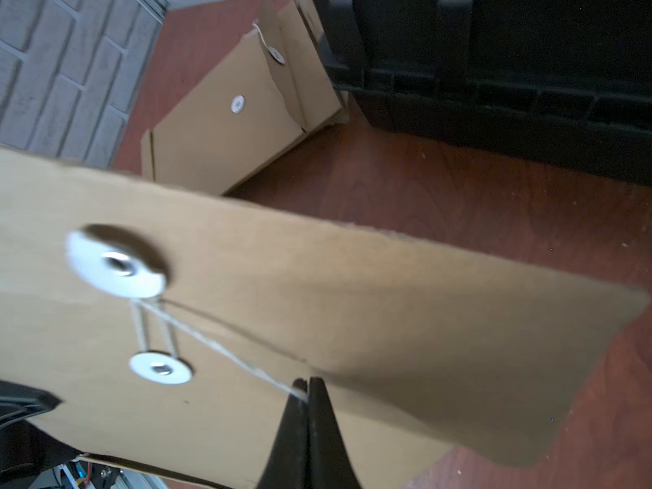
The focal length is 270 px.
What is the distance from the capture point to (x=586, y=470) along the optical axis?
21.4cm

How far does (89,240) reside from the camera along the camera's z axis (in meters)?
0.063

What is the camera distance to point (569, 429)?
0.220 m

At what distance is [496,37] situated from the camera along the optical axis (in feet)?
0.497

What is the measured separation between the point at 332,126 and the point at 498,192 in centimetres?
19.6

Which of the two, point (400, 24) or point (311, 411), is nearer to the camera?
point (311, 411)

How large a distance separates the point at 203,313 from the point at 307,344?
0.113 ft

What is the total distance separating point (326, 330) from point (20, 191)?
0.266 feet

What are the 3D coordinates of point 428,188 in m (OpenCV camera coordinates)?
(0.105, -0.054, 0.287)

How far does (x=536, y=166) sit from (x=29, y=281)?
0.336m

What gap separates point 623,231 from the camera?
8.84 inches

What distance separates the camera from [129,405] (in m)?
0.143

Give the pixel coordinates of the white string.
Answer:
(226, 353)

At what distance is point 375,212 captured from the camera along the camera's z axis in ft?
1.001

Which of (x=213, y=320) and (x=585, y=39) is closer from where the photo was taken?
(x=213, y=320)

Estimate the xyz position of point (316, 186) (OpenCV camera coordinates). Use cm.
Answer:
(-1.3, -6.8, 33.9)

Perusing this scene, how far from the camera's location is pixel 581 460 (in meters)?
0.216

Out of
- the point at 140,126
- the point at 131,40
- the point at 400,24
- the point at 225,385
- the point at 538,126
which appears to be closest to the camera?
the point at 225,385
